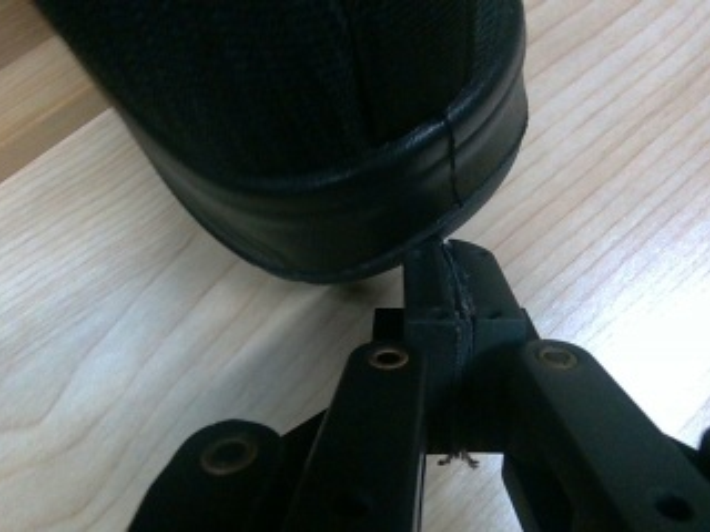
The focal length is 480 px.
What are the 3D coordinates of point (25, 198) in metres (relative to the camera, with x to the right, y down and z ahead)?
(-0.092, -0.019, 0.144)

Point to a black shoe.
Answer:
(309,134)

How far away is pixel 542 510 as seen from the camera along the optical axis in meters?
0.067

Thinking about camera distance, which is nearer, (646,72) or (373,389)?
(373,389)

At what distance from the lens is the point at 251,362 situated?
0.129 metres

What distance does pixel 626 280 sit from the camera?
124 millimetres

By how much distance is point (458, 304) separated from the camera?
0.269ft

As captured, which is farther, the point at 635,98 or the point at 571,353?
the point at 635,98

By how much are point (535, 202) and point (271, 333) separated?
0.081 m

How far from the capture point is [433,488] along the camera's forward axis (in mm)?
118

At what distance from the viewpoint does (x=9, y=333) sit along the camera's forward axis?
0.136 meters

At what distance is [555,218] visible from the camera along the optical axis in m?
0.129

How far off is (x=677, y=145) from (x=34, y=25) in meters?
0.190

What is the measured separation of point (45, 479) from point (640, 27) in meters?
0.208

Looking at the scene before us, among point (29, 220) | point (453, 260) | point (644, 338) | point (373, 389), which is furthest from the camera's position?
point (29, 220)

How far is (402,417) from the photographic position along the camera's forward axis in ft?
0.202

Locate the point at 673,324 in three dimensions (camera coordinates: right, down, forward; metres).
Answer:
(0.085, 0.016, 0.120)

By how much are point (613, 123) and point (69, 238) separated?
157 millimetres
